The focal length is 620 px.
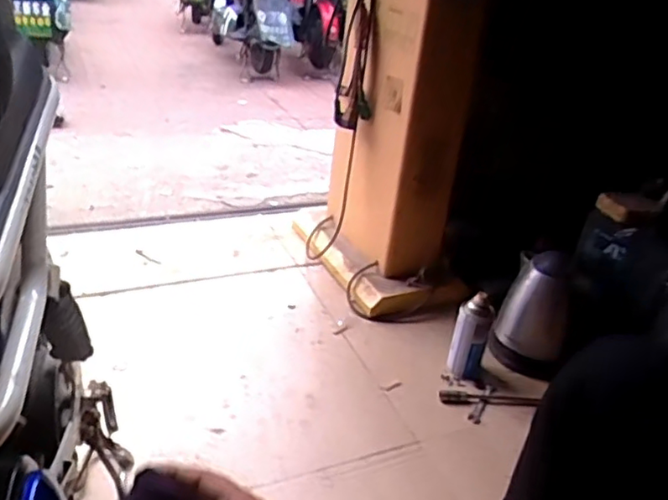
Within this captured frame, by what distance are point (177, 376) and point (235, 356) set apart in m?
0.117

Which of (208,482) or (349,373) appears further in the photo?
(349,373)

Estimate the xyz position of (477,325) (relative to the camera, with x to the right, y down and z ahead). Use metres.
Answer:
(0.268, 0.142, 1.157)

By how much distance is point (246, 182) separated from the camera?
6.828 ft

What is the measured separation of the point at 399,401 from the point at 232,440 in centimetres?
31.4

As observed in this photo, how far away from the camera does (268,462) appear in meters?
0.972

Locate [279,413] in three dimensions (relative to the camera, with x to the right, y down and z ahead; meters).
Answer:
(-0.094, 0.284, 1.076)

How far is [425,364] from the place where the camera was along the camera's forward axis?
124.4 cm

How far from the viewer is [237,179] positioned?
2.095 metres

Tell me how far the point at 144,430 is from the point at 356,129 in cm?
76.5

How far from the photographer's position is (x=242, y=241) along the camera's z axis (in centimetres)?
156.1

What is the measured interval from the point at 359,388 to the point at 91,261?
0.689 meters

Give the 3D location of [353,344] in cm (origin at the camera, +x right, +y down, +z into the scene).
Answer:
(4.1, 19.6, 128.4)

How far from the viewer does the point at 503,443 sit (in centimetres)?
107.4

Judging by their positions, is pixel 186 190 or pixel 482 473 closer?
pixel 482 473

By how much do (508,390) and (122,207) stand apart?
1.139 m

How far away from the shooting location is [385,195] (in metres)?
1.576

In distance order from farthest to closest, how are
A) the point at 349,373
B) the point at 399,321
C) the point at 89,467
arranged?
the point at 399,321 → the point at 349,373 → the point at 89,467

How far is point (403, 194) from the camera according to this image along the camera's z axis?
4.620 ft

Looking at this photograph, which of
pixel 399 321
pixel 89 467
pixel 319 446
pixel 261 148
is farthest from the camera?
pixel 261 148

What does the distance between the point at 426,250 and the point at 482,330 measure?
0.475m

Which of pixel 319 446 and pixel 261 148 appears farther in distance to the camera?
pixel 261 148

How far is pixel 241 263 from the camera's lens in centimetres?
147.6
